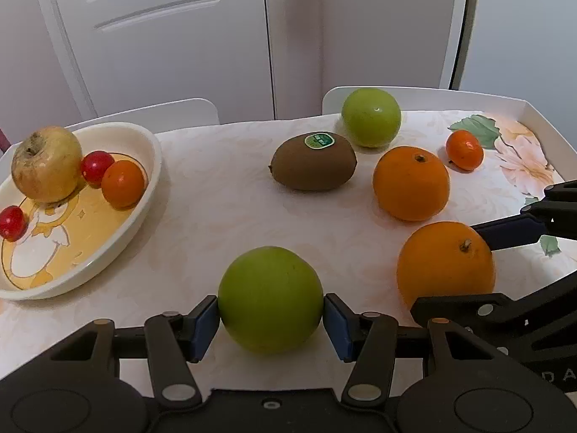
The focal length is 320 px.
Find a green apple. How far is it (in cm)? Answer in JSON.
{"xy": [270, 295], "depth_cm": 13.0}
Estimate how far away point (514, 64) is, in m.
0.31
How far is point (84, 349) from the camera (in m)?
0.08
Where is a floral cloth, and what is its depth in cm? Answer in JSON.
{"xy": [218, 206], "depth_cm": 23.9}
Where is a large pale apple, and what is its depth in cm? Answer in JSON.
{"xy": [45, 163], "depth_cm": 20.9}
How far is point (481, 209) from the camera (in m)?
0.22
